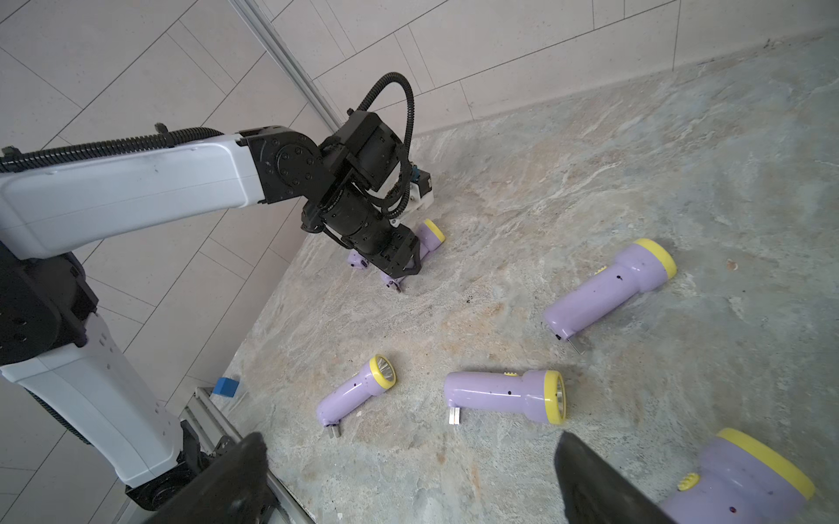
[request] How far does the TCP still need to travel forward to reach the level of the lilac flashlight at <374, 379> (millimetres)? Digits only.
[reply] 233
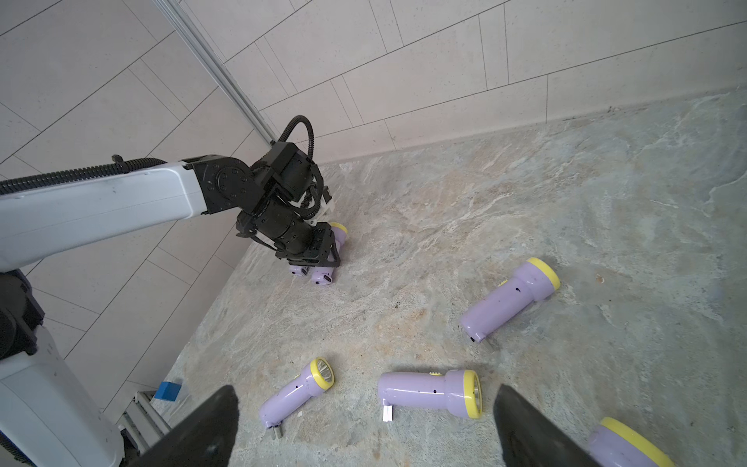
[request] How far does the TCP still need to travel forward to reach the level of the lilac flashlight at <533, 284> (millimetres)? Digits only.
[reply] 205
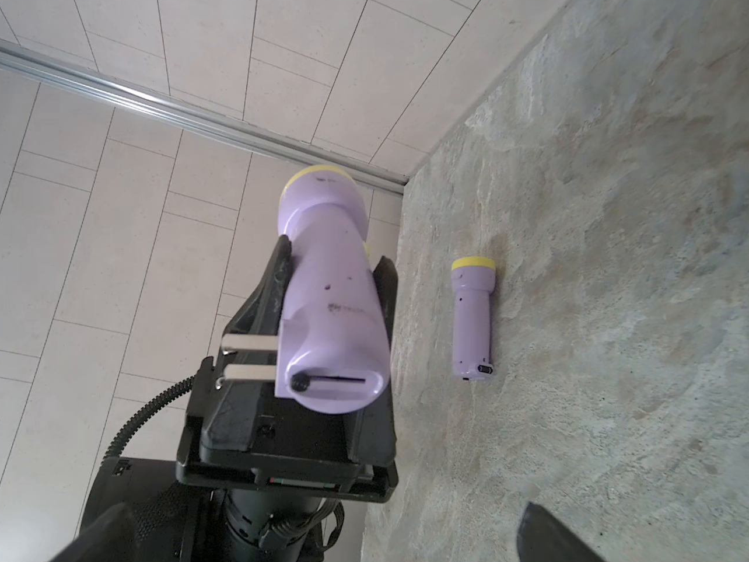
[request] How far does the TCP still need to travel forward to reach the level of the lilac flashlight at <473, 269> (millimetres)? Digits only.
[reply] 334
